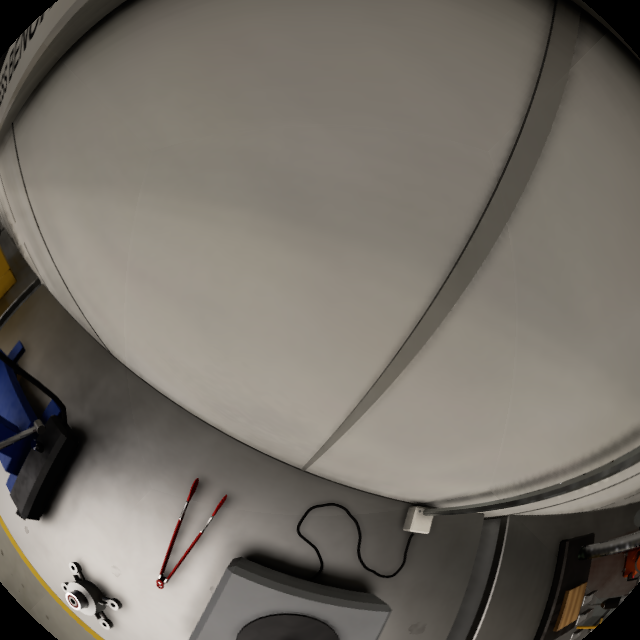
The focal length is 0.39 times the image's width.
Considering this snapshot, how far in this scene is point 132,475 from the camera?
1.162 feet

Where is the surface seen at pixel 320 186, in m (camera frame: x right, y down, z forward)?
(0.000, -0.045, 0.076)

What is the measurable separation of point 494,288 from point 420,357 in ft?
0.17

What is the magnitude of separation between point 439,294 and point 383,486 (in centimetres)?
40.8

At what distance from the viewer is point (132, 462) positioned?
1.223ft

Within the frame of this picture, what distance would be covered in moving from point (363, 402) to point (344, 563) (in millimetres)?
462

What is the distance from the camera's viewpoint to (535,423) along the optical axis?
0.12 m

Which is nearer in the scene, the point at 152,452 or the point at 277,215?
the point at 277,215

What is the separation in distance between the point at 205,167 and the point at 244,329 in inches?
3.88

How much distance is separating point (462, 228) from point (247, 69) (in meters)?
0.09

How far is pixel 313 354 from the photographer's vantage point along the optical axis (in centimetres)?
14.4

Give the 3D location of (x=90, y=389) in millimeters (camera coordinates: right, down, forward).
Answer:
(-605, 183, 441)

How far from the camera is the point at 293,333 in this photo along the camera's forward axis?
5.38 inches

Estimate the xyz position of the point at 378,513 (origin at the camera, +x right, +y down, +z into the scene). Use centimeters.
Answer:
(12.4, 41.1, 40.8)

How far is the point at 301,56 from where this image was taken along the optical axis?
0.04 m

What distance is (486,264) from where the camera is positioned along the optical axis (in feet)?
0.23

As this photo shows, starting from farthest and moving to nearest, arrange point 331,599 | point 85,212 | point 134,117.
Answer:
point 331,599
point 85,212
point 134,117

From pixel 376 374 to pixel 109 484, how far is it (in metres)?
0.62

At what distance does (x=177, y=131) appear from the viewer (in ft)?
0.24

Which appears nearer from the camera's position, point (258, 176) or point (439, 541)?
point (258, 176)

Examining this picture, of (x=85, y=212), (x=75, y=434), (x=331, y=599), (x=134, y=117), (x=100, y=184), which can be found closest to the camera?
(x=134, y=117)

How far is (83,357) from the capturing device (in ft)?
1.60

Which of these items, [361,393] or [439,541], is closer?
[361,393]
